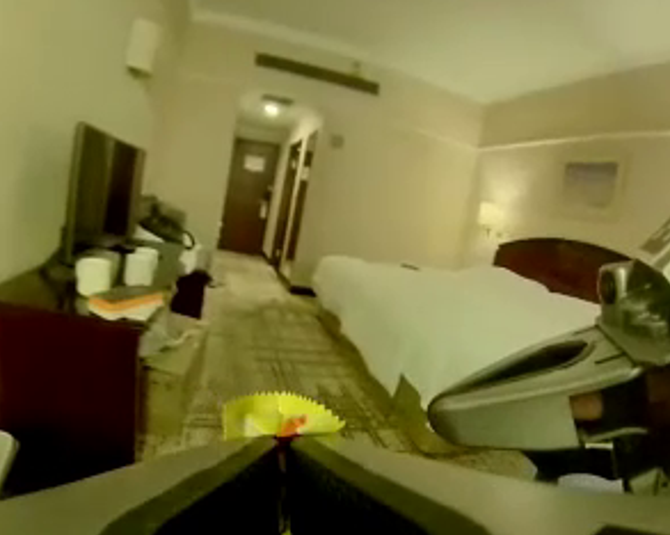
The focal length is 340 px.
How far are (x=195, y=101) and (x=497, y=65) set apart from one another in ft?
10.31

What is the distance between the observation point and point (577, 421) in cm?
14.3

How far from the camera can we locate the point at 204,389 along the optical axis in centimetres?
163.6

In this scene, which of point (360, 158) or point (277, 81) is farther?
point (360, 158)

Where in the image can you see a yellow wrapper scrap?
(280, 417)

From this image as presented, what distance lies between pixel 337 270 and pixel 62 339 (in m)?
2.12

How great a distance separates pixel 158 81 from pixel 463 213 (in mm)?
3662

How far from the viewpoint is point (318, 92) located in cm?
352.9

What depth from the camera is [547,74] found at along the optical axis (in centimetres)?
312.4

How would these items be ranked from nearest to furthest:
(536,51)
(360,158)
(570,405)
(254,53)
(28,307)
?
1. (570,405)
2. (28,307)
3. (536,51)
4. (254,53)
5. (360,158)

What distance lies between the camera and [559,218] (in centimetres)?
318.6

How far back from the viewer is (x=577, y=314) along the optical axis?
84.98 inches

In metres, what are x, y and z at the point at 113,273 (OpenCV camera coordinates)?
(-0.614, 0.020, 0.841)

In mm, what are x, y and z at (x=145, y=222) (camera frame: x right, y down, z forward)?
(-1330, -314, 2189)

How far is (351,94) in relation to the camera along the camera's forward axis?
3.65 metres

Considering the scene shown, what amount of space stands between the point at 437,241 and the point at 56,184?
3.93m

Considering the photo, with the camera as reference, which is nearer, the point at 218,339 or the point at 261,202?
the point at 218,339

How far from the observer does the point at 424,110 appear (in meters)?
3.95
